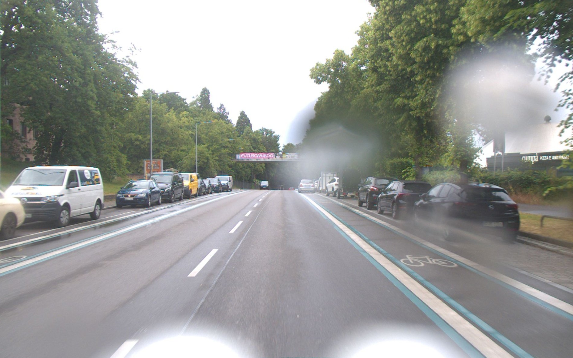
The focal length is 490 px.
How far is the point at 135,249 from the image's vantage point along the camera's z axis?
34.6ft

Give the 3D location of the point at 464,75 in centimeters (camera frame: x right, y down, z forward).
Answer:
(725, -403, 1991)

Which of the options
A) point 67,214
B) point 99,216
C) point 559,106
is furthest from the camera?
point 99,216

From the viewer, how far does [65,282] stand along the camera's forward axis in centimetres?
740

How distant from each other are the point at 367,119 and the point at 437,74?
14598 millimetres

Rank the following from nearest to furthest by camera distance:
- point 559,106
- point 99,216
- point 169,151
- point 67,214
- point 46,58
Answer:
point 559,106
point 67,214
point 99,216
point 46,58
point 169,151

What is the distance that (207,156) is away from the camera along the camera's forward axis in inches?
2930

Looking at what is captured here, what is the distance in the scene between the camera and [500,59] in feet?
64.6

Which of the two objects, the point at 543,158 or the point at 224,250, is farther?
the point at 543,158

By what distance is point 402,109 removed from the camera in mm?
27606

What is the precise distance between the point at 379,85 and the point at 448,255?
66.0 feet

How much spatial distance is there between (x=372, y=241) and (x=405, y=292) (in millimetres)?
5217

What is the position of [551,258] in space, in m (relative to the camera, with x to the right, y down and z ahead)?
(5.28, 1.51, 9.72)

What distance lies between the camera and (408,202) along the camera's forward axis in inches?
714

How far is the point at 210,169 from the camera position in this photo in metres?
76.1

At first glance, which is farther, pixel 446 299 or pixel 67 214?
pixel 67 214

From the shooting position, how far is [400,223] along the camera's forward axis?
16.5m

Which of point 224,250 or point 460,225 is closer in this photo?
point 224,250

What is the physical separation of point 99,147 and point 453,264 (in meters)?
36.4

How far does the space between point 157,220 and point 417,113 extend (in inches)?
554

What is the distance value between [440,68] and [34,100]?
30491 millimetres

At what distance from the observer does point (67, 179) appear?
16600 millimetres

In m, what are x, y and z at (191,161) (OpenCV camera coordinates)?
(-14.46, -2.60, 74.68)
